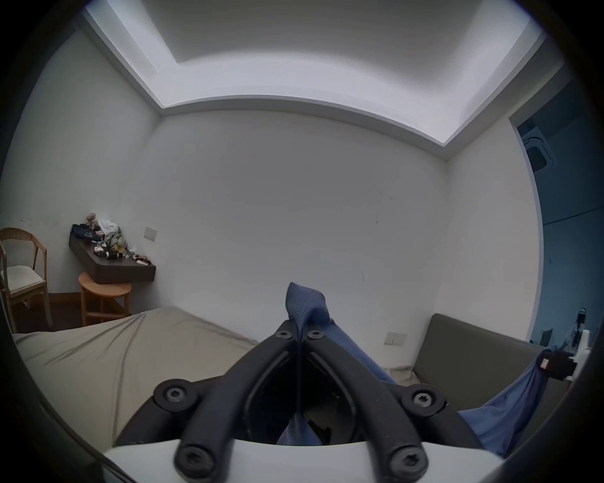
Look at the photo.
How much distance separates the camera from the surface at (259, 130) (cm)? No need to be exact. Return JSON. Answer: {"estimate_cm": 132}
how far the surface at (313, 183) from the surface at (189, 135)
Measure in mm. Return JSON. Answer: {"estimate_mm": 1398}
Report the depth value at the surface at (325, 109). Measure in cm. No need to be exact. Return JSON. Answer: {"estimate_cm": 122}
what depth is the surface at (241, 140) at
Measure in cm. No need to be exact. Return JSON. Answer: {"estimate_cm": 132}
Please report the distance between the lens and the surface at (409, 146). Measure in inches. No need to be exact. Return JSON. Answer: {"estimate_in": 50}
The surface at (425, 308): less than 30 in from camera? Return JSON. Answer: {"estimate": false}
